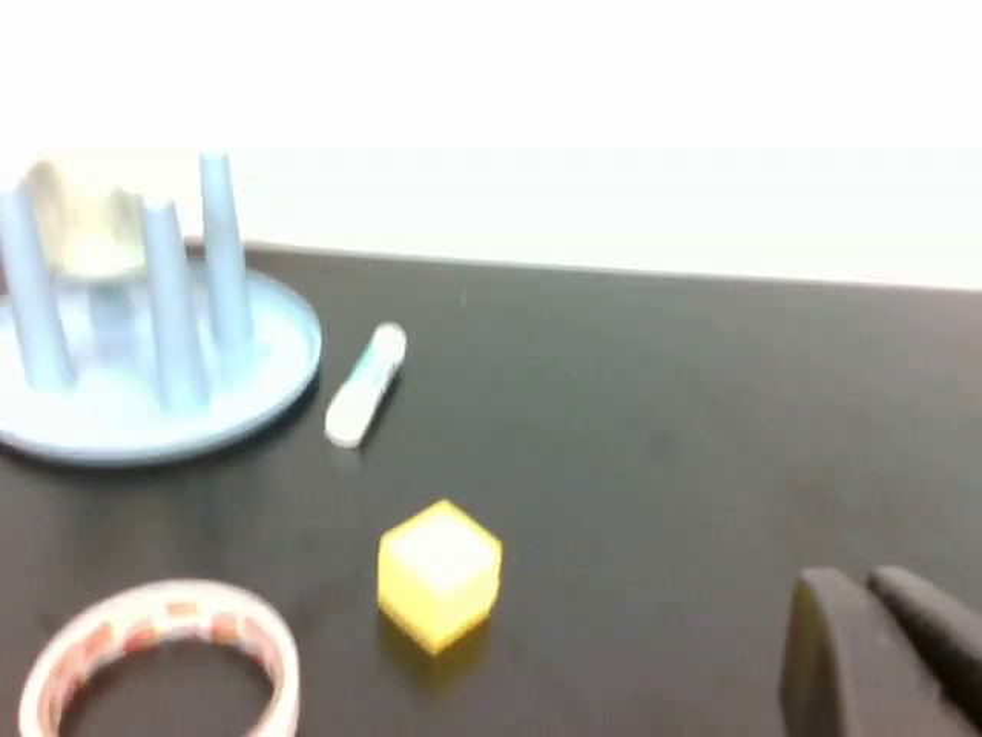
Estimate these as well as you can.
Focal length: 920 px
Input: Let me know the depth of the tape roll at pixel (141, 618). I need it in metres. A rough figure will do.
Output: 0.39m.
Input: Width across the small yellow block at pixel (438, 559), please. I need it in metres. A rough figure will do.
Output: 0.06m.
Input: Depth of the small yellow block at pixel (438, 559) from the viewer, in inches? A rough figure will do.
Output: 16in.
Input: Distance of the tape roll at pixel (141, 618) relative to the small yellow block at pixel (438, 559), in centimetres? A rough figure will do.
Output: 13cm.
